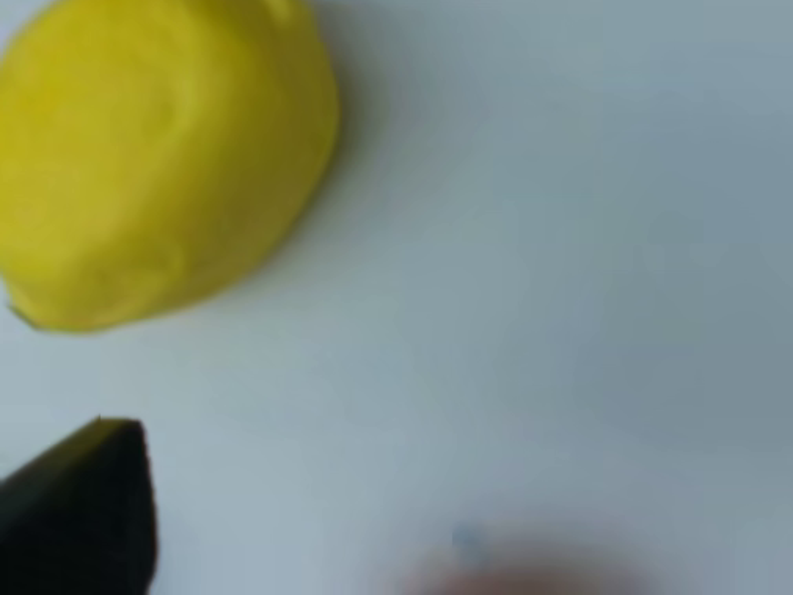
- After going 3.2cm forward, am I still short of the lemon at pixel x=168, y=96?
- yes
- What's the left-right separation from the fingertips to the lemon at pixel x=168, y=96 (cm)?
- 6.6cm to the left or so.
